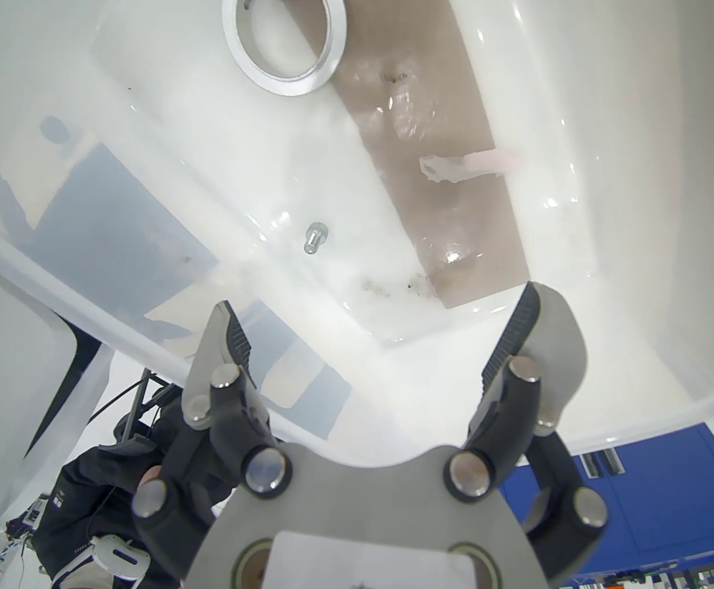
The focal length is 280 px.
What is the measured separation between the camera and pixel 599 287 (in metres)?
0.188

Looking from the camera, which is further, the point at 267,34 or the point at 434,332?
the point at 434,332

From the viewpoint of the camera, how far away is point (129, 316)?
0.104 meters

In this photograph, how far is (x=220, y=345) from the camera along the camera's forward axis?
9.8 cm

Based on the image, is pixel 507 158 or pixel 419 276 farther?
pixel 419 276

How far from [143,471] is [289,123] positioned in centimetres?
96.5

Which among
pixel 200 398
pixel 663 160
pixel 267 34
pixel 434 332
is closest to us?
pixel 200 398

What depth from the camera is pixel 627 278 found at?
7.10 inches

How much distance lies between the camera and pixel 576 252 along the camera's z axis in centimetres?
17.1

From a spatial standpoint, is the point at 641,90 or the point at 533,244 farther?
the point at 533,244

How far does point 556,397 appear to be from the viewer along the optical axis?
7.6 centimetres

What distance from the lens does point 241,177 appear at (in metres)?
0.153

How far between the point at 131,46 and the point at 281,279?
145 millimetres

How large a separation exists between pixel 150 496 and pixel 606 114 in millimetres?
228

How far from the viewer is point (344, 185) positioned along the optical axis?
15.4 cm

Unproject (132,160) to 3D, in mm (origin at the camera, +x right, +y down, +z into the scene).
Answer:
(-125, -75, 146)

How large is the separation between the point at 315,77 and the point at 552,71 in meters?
0.106

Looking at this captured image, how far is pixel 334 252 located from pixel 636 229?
0.189 meters

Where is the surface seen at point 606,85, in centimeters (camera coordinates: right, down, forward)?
(11.7, -9.7, 11.3)

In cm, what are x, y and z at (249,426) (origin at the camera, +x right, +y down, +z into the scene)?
(-2.8, 3.5, 7.4)

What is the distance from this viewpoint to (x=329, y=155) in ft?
0.470

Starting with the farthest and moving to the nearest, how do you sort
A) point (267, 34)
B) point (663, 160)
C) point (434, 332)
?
point (434, 332), point (663, 160), point (267, 34)
